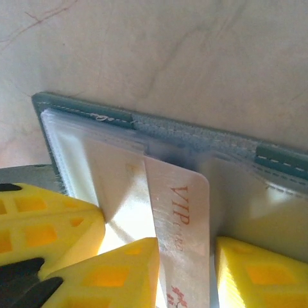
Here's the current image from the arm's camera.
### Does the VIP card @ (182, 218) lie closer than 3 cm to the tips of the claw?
Yep

